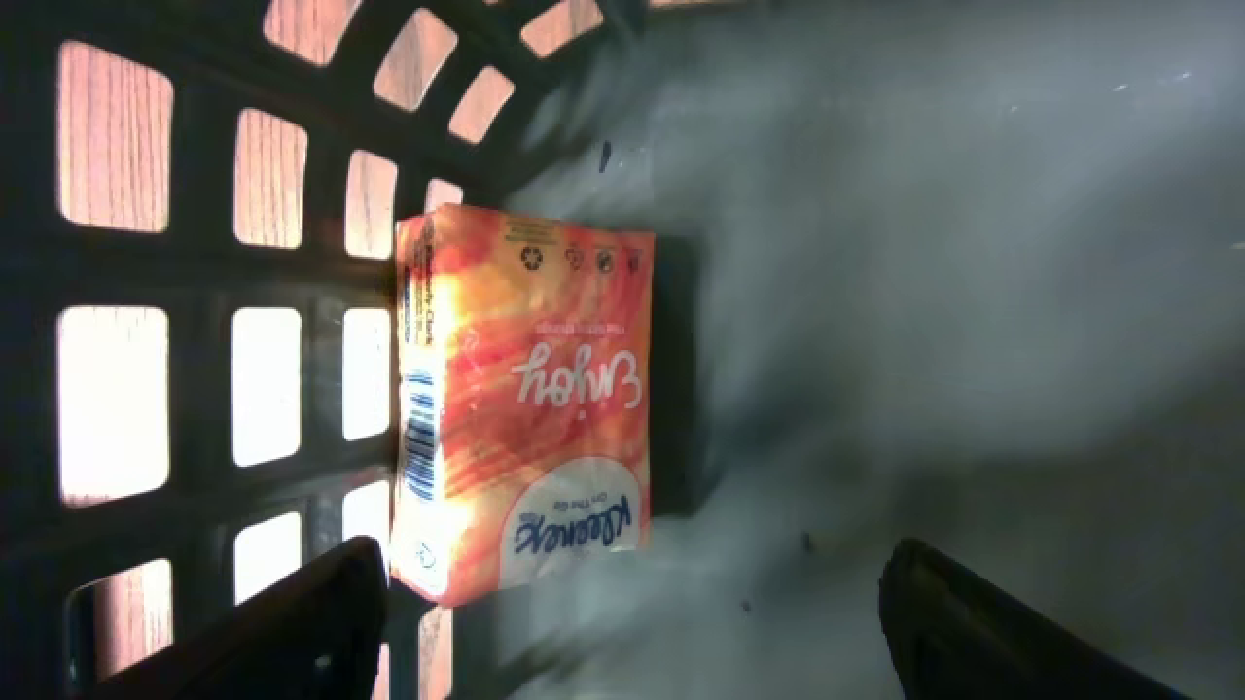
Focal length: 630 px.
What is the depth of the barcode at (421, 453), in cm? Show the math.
Actual size ~ 2.3 cm
Edge pixels: (421, 372), (421, 498)
Size in the image = 498 - 372 = 126 px
Distance from the camera = focal length * actual size / size in the image = 630 * 2.3 / 126 = 11.5 cm
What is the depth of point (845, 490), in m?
0.147
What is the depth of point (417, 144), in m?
0.126
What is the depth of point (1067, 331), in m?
0.134
